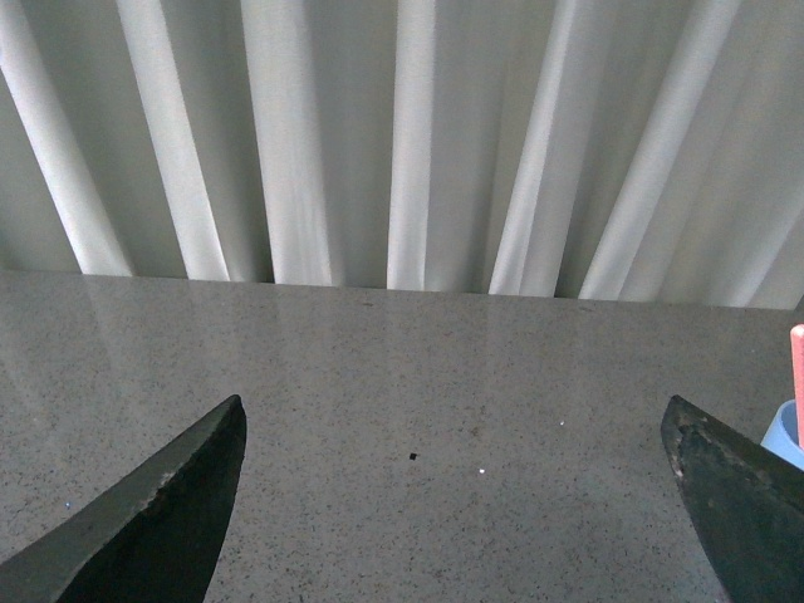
Query: Robot self-check: advance 4 inches in gripper direction; still short of the blue cup at column 780, row 440?
Result: yes
Query: My fingers vs the blue cup at column 780, row 440: how far apart, left to right? A rough figure will do.
Result: 9 inches right
Query: Vertically, in the tool's frame, how far is it from the tool tip's line to the blue cup at column 780, row 440? A rough figure will do.
Result: 6 inches down
